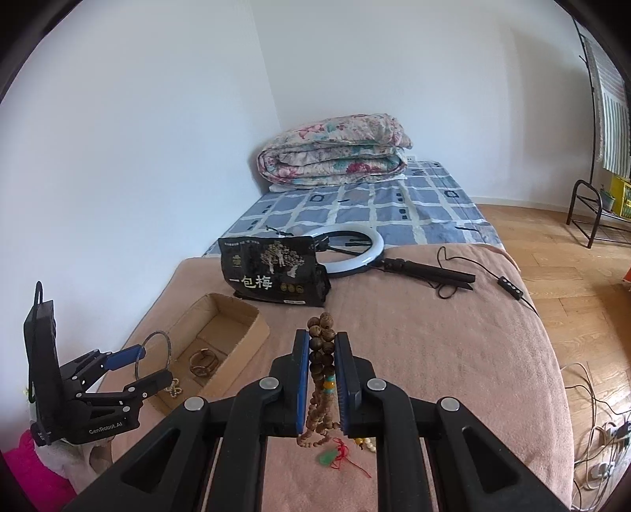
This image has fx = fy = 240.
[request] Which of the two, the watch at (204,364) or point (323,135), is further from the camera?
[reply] point (323,135)
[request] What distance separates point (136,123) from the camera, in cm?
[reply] 47.1
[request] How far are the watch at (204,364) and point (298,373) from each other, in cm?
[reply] 41.7
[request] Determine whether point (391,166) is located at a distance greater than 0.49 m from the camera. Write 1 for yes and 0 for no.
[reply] 1
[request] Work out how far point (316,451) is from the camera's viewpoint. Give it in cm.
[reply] 26.9
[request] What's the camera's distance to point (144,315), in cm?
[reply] 58.5
